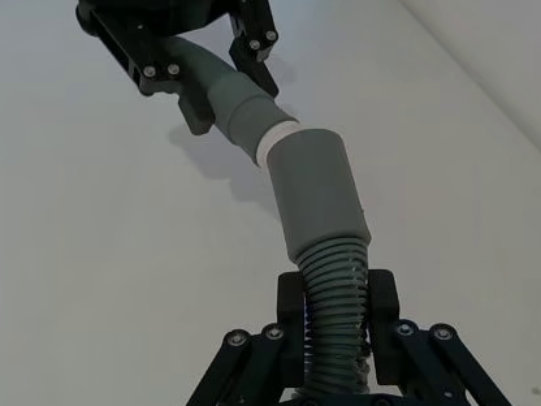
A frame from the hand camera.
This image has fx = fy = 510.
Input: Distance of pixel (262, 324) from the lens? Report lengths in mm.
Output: Somewhere near 278 millimeters.
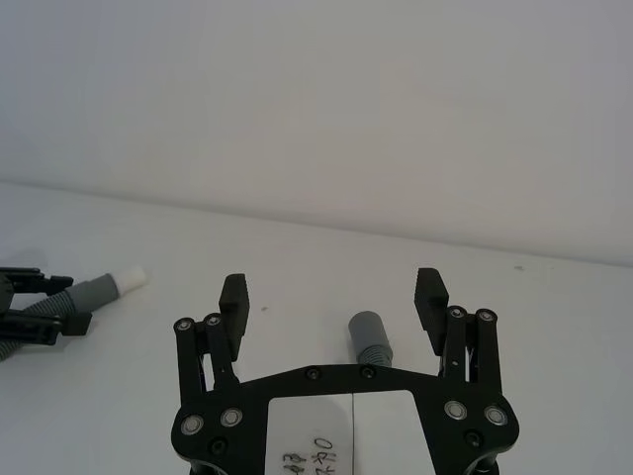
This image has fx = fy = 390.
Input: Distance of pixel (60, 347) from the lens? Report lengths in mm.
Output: Somewhere near 292 millimeters.
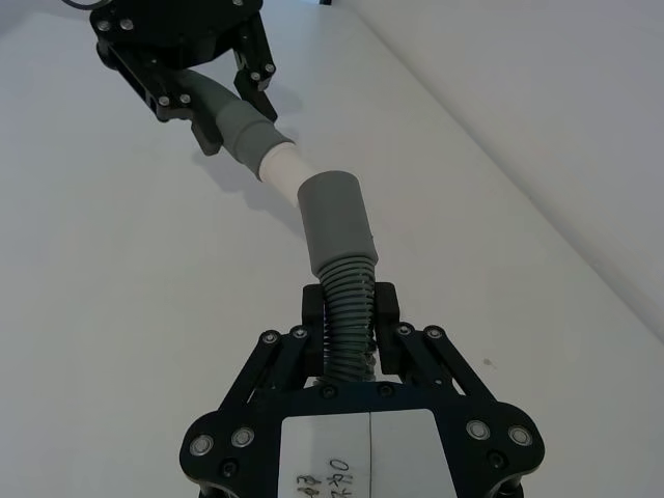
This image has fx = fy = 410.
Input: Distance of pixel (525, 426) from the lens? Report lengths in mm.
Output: Somewhere near 110 millimeters.
